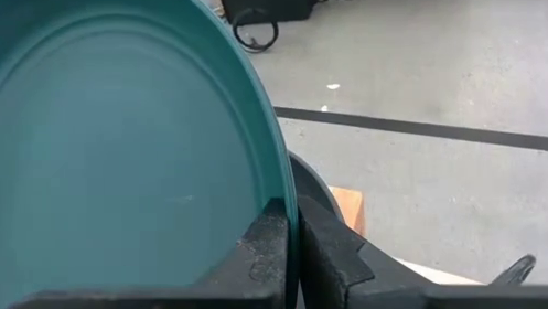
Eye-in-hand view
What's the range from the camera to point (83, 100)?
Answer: about 141mm
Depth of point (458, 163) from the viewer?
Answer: about 1328mm
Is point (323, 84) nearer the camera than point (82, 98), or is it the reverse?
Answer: point (82, 98)
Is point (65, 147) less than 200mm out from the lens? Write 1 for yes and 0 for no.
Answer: 1
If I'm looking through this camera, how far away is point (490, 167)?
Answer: about 1287mm
